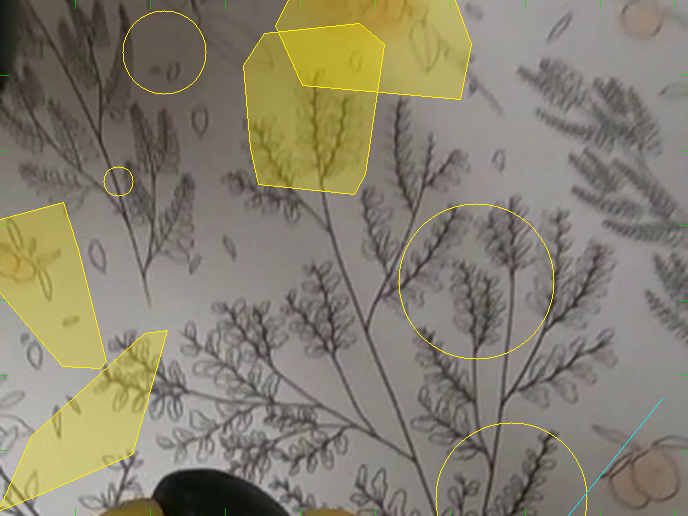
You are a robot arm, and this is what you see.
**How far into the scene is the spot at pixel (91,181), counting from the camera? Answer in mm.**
I'd say 182 mm.

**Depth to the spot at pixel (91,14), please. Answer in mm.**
193 mm or so.

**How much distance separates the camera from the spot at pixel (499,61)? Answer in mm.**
I'd estimate 199 mm.

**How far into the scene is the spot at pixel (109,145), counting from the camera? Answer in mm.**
It's roughly 185 mm from the lens.

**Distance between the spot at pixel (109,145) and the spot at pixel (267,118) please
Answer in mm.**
~35 mm

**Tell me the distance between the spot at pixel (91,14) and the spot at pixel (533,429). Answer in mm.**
Around 129 mm.

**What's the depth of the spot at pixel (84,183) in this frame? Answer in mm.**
Roughly 182 mm.

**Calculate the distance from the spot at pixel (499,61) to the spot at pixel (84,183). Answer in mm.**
approx 95 mm

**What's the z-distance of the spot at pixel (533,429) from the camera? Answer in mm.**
178 mm or so.

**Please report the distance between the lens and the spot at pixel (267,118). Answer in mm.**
The depth is 190 mm.

